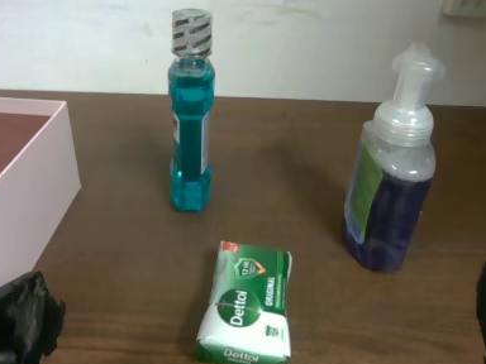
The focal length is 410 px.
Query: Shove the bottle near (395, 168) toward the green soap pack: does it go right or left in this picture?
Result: left
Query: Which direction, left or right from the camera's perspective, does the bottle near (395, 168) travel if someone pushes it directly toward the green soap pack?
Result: left
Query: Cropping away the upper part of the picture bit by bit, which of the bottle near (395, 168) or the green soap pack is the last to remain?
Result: the green soap pack
